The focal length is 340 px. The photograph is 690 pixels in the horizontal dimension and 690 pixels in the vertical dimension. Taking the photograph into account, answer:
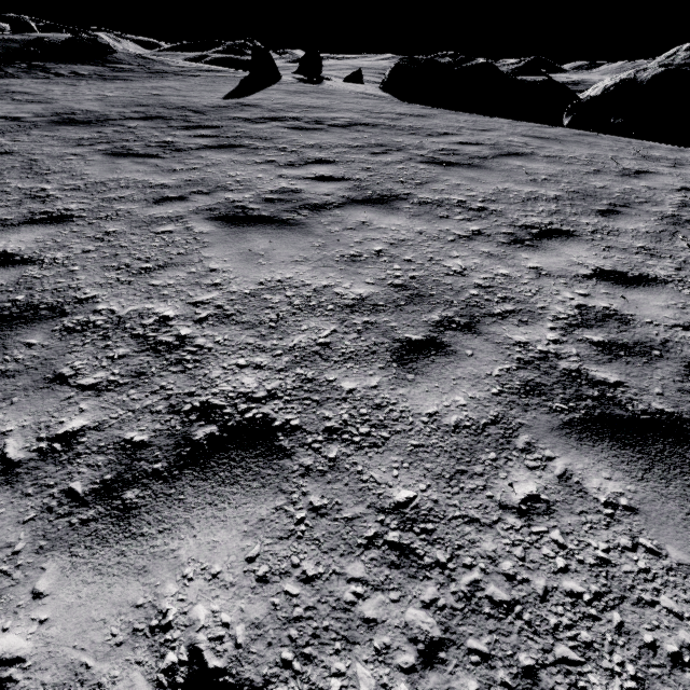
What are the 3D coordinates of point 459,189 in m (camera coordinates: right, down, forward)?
(1.73, -2.34, 5.18)

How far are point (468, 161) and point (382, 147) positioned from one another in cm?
183

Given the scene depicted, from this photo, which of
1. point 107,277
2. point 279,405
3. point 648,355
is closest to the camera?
point 279,405

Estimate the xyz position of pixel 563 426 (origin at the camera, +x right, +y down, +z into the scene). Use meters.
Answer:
(1.21, 0.45, 1.91)

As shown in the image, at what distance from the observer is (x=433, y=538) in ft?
4.79

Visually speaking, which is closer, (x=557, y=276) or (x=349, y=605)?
(x=349, y=605)

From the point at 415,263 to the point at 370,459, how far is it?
7.15 ft

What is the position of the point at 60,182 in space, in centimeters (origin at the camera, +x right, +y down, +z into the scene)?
(-416, -238, 505)

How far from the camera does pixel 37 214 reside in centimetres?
414

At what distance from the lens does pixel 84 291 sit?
9.41 ft

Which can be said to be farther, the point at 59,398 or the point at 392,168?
the point at 392,168

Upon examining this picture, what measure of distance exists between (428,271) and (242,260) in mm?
1783

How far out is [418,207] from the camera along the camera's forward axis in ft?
15.0

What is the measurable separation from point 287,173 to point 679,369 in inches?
215

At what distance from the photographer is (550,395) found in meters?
2.08

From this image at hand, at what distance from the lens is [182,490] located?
1.60 meters

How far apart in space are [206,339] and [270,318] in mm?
477

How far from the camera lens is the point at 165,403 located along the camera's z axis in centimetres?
199

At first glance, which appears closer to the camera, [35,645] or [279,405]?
[35,645]

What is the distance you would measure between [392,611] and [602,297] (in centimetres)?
298

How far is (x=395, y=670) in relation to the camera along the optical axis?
1146mm

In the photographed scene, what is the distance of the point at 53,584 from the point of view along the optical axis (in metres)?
1.31

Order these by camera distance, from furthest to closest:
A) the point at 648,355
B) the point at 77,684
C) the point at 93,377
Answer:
1. the point at 648,355
2. the point at 93,377
3. the point at 77,684
